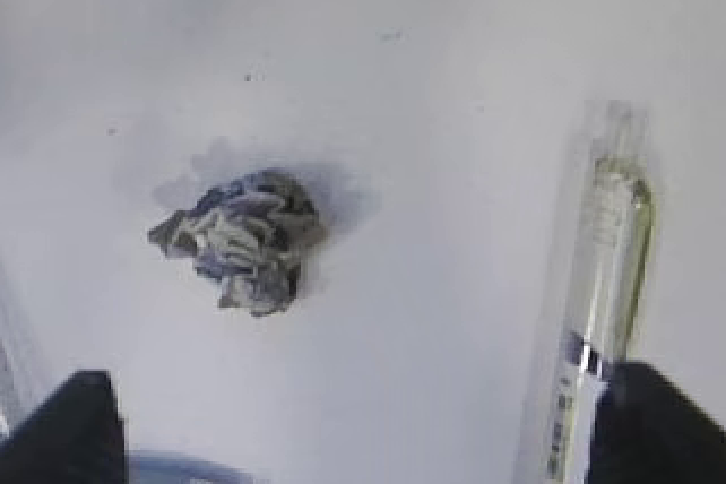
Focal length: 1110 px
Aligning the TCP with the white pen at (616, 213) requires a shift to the right.
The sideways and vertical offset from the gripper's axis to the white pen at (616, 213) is 0.06 m right and 0.05 m down.
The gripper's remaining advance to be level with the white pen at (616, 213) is 0.13 m.
